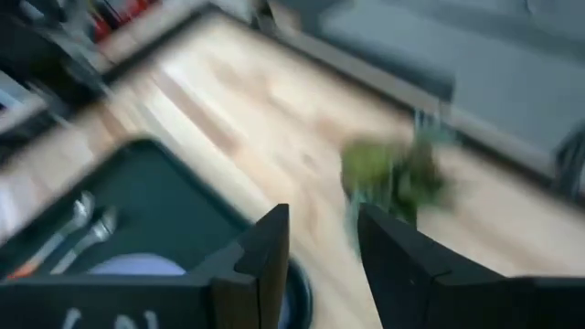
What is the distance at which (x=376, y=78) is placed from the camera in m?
0.48

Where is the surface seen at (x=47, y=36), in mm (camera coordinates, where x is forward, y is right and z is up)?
(533, -452, 240)

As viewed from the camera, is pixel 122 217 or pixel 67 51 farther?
pixel 67 51

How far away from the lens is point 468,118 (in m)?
0.42

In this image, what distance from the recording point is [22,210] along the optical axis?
505mm

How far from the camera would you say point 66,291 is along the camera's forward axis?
0.03 m

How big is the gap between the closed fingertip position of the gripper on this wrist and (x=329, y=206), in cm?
28.3

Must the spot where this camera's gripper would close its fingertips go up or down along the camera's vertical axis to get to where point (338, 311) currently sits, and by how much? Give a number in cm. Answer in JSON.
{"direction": "down", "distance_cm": 14.1}

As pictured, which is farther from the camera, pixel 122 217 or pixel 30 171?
pixel 30 171

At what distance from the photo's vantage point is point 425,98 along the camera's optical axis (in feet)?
1.47

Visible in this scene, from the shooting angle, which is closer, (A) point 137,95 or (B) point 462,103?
(B) point 462,103

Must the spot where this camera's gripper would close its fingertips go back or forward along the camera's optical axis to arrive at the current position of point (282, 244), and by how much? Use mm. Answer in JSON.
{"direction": "back", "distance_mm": 20}

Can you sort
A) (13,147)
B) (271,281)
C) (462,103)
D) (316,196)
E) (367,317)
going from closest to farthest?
(271,281) < (367,317) < (316,196) < (462,103) < (13,147)

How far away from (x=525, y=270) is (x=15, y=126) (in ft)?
2.95

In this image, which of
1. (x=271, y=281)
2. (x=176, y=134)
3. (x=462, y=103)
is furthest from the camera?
(x=176, y=134)

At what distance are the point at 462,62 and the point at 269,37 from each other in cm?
36.5

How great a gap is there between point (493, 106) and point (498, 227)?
191 millimetres

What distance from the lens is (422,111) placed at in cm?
41.8

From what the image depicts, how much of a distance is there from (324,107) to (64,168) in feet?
1.61

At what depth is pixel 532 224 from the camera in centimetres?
32.4

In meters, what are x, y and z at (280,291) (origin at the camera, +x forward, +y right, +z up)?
(0.089, -0.004, -0.038)

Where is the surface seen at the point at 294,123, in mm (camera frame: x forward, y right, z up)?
(473, 1, 70)

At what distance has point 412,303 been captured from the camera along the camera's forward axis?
0.212 ft

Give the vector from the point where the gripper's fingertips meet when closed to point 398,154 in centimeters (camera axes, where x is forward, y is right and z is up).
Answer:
(20.9, 10.3, 3.2)

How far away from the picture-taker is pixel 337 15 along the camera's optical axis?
0.63m

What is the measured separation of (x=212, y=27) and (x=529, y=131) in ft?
2.11

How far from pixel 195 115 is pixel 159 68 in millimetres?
198
